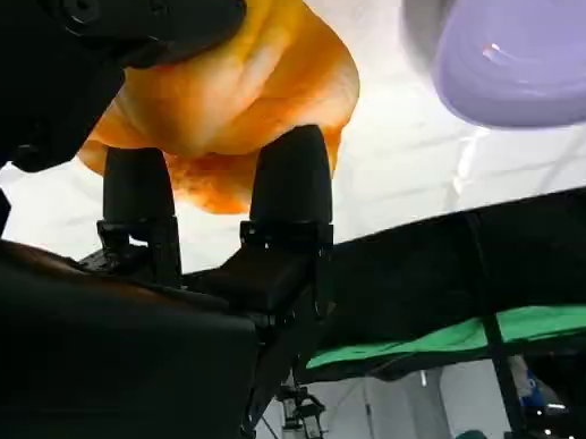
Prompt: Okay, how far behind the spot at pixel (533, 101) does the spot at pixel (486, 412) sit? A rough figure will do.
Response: 165 cm

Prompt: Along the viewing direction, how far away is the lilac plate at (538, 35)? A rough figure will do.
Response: 22 cm

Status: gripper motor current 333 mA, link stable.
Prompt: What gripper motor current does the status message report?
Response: 333 mA

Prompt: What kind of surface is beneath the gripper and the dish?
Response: A white tabletop or cloth

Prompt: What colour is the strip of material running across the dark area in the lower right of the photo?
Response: Green

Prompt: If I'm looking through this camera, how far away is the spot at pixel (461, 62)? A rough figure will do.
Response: 21 cm

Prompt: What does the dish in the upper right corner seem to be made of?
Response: Plastic

